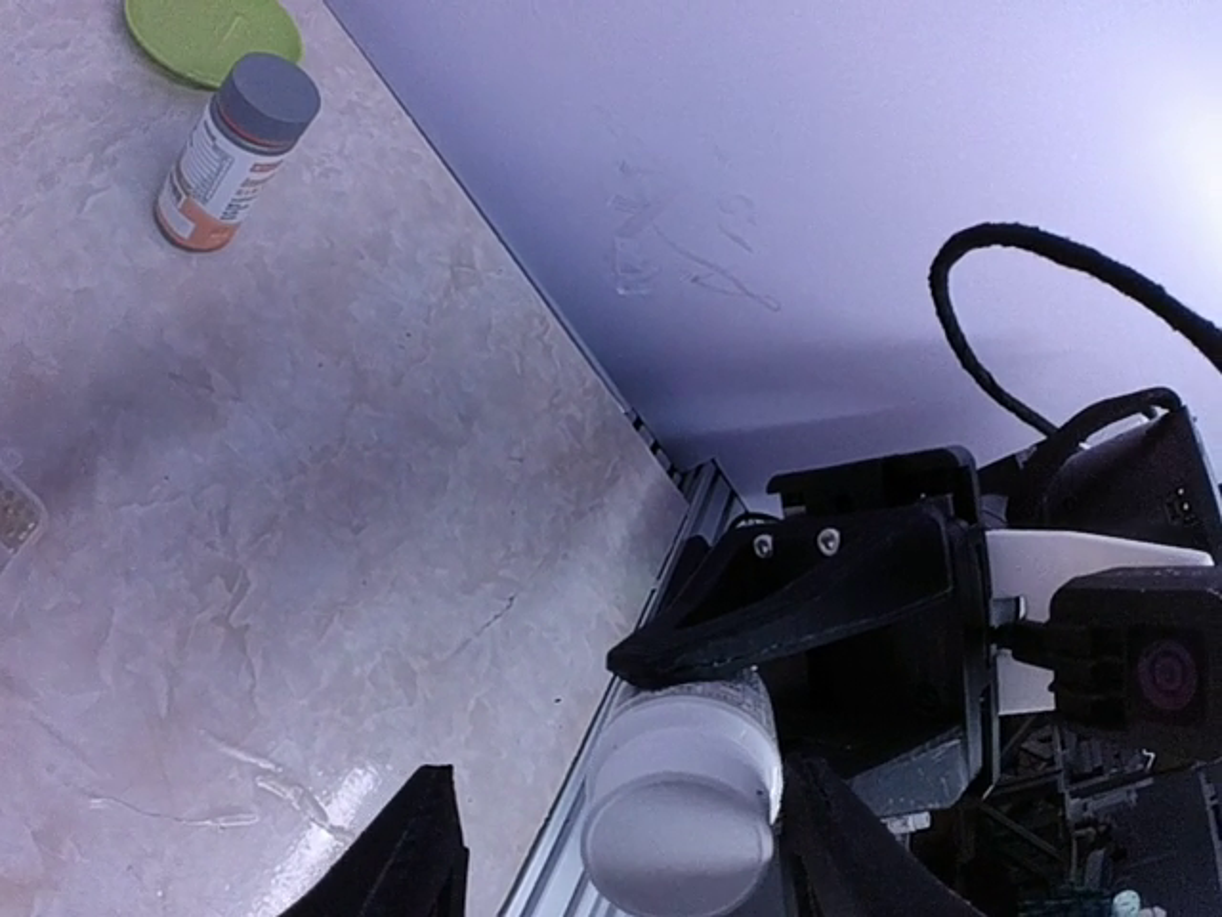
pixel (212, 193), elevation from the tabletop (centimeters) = 5.1
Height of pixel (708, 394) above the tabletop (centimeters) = 3.8
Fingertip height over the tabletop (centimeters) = 23.6
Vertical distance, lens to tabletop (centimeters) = 30.5
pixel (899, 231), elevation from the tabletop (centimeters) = 27.7
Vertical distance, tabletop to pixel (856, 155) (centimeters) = 27.9
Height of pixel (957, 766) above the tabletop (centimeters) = 26.5
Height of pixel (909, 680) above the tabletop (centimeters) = 25.7
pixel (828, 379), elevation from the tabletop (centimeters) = 15.0
